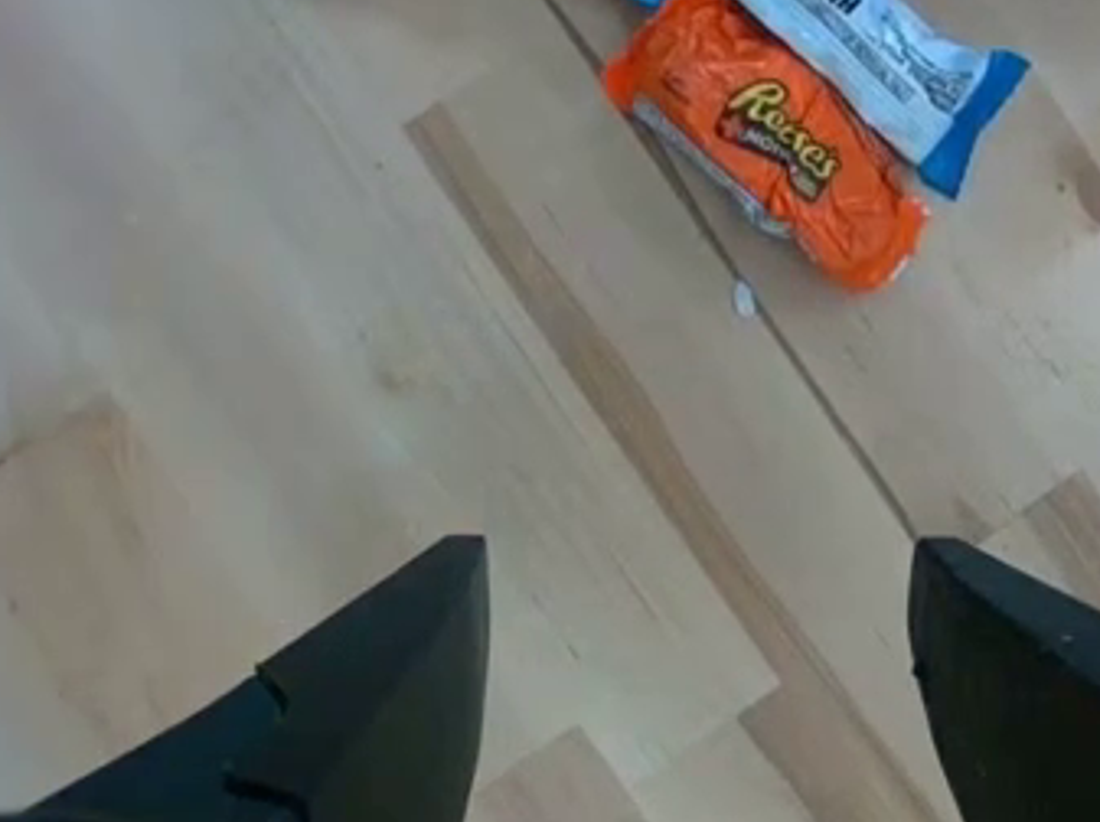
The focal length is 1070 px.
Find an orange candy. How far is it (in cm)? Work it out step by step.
Pixel: (709, 79)
Edges: (647, 28), (907, 255)
Span in pixels = sqrt((907 - 647)^2 + (255 - 28)^2) = 345 px
Actual span: about 7.6 cm
Depth = focal length * actual span / span in pixels = 1070 * 7.6 / 345 = 23.6 cm
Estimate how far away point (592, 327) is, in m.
0.24
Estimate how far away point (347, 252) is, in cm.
24.0
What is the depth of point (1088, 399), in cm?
25.0
